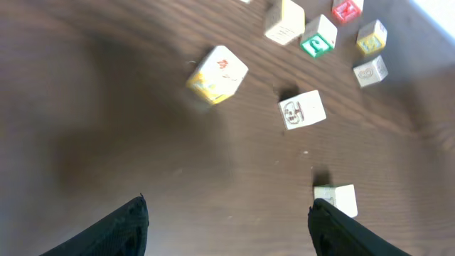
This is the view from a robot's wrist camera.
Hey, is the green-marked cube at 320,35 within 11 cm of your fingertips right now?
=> no
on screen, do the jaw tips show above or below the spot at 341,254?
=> above
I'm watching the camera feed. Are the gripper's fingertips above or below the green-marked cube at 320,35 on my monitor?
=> below
